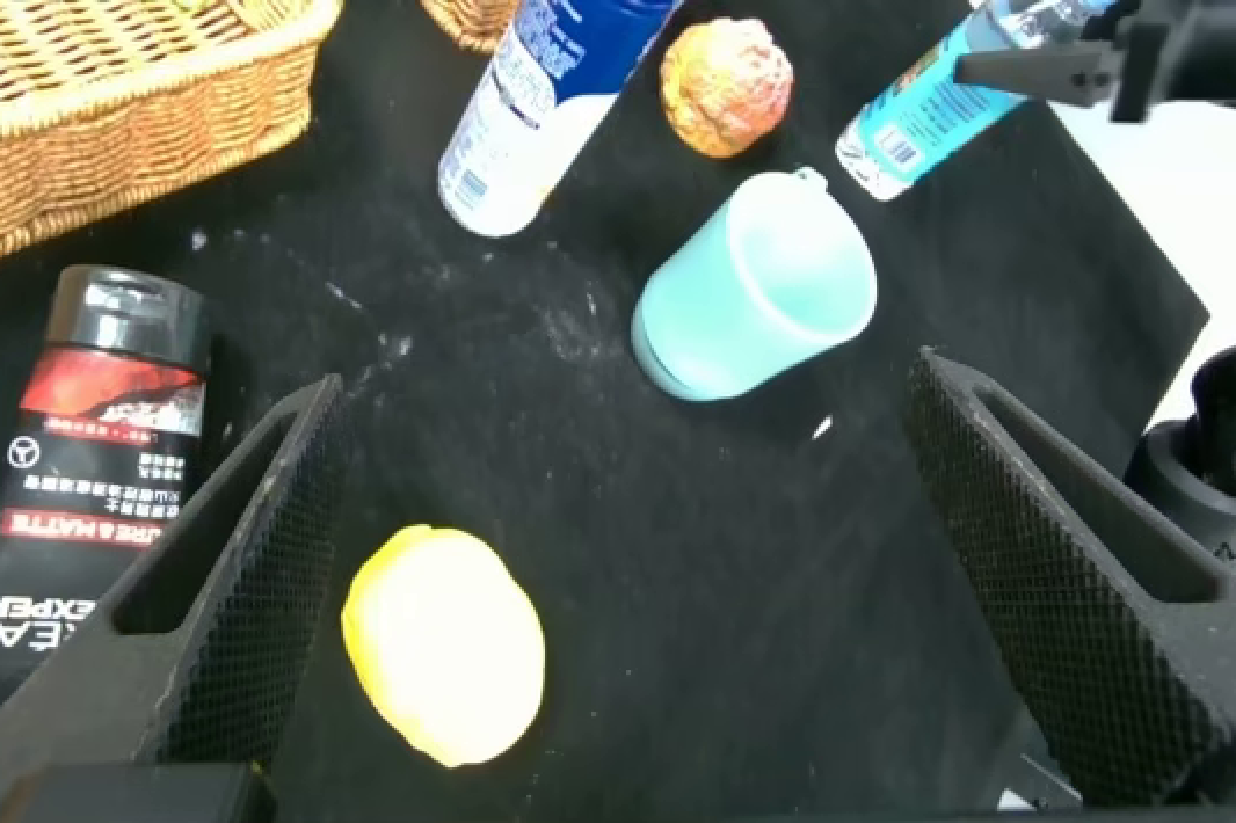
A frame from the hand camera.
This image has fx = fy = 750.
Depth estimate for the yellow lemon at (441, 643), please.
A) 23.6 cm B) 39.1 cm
A) 23.6 cm

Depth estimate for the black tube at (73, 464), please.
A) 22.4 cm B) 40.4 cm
A) 22.4 cm

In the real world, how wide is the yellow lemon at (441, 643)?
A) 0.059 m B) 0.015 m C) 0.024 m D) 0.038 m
A) 0.059 m

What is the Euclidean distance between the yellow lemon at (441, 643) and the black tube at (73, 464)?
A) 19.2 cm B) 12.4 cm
B) 12.4 cm

